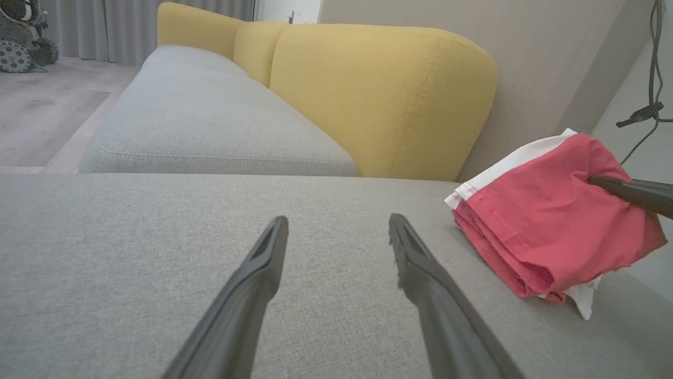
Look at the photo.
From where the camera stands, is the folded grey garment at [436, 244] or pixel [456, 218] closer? I can't see the folded grey garment here.
Give a pixel on a folded garment, and its distance along the optical axis in centimetres. [551, 226], 26.2 cm
Out of pixel [581, 122] and pixel [441, 197], which is closer in? pixel [441, 197]
Kindly provide the distance between pixel [522, 196] and pixel [349, 26]. [centimetres] 85.2 cm
How far does the camera sit from the yellow backrest at [378, 95] (centimetres)? 65.7 cm
